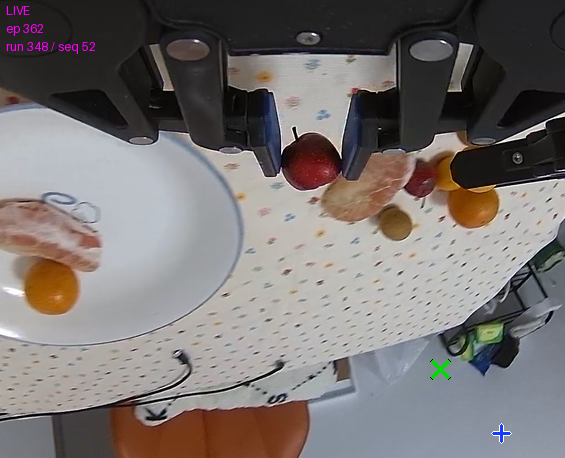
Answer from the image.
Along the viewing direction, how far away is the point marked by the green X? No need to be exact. 1833 mm.
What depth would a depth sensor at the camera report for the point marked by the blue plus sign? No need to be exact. 1629 mm.
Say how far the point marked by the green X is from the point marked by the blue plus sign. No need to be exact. 461 mm.
